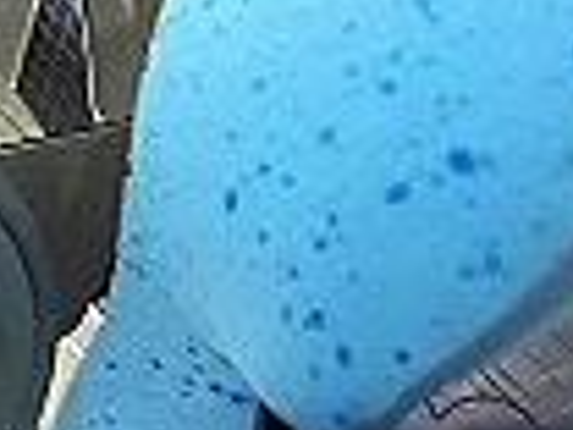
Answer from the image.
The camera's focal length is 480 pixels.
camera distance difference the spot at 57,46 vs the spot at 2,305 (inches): 32.7
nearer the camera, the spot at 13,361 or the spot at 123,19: spot at 13,361
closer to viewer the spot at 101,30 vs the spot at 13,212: spot at 13,212
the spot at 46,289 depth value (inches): 5.7
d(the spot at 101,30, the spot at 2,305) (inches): 21.7
